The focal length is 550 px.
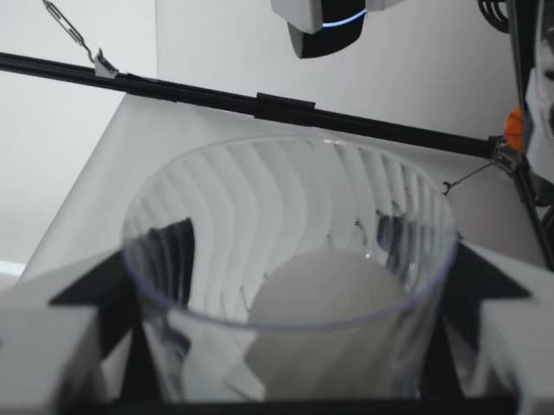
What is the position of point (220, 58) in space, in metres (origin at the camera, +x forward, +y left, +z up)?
(0.766, 0.102, 0.203)

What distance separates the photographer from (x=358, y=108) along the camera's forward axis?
80.6 centimetres

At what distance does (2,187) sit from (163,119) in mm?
391

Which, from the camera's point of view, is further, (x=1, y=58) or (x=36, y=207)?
(x=36, y=207)

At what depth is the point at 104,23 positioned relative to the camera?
74.7cm

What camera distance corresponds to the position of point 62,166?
0.917 metres

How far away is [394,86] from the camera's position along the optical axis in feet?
2.590

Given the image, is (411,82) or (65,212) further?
(411,82)

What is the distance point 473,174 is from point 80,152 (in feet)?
2.016

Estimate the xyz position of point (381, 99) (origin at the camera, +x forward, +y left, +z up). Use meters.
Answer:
(0.800, -0.126, 0.152)

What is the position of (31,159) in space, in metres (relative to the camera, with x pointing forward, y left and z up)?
(0.912, 0.434, 0.074)

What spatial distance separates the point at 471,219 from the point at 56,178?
2.197ft

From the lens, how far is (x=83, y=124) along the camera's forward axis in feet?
2.831

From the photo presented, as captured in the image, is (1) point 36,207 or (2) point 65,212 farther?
(1) point 36,207

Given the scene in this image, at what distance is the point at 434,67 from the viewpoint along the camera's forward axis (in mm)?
776

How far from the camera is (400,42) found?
0.756m

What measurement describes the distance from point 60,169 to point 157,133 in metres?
0.283

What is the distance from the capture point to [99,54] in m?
0.765

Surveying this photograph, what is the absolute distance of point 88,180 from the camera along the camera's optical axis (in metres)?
0.659

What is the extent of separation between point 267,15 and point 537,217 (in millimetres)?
438

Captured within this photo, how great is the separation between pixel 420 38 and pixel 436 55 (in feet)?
0.116
